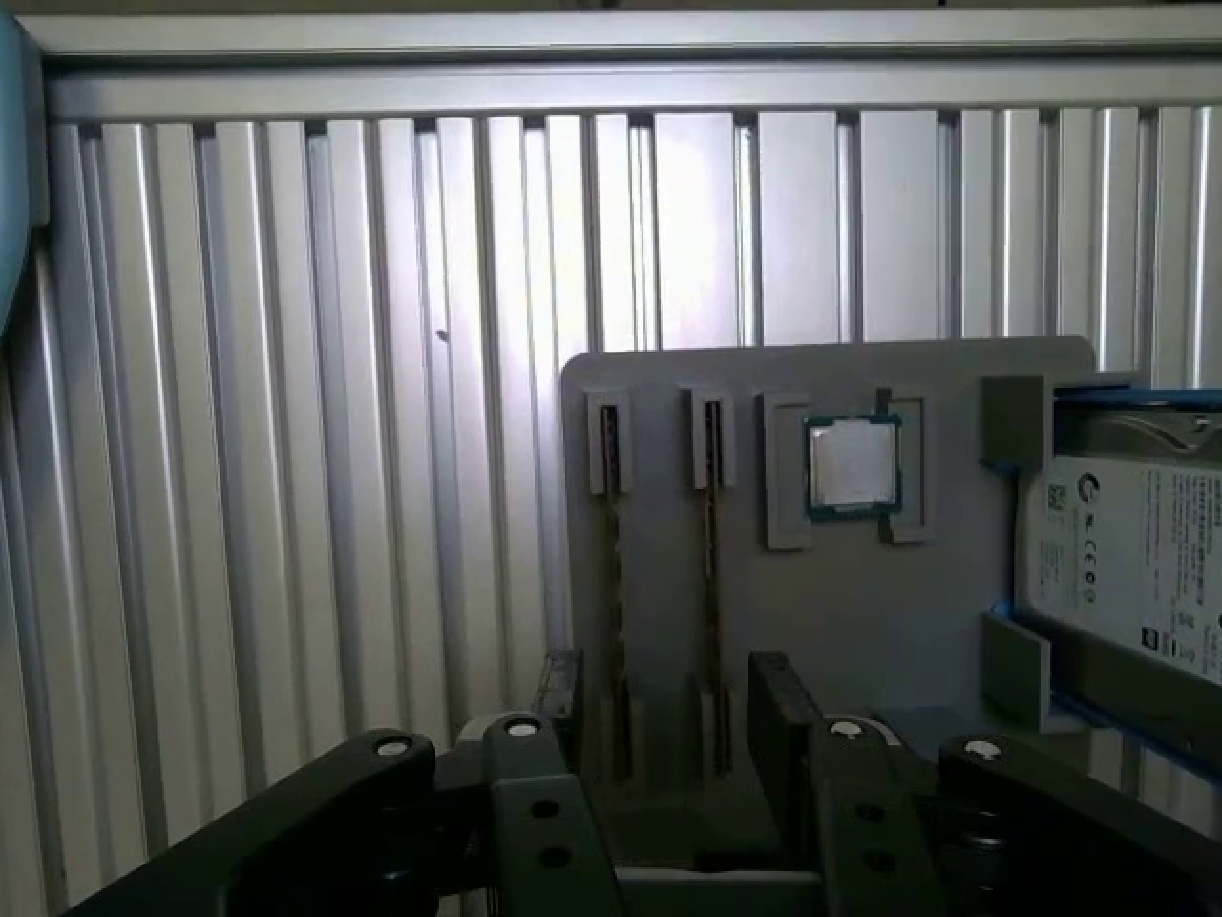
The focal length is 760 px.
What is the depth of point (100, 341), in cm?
27.6
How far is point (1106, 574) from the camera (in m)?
0.24
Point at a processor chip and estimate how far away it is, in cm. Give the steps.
Location: (850, 449)
Edge pixels: (850, 417), (856, 516)
Size in pixels = sqrt((856 - 850)**2 + (516 - 417)**2) = 99 px
Physical size ~ 3.7 cm
Depth = focal length * physical size / size in pixels = 760 * 3.7 / 99 = 28.4 cm
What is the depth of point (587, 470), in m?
0.28
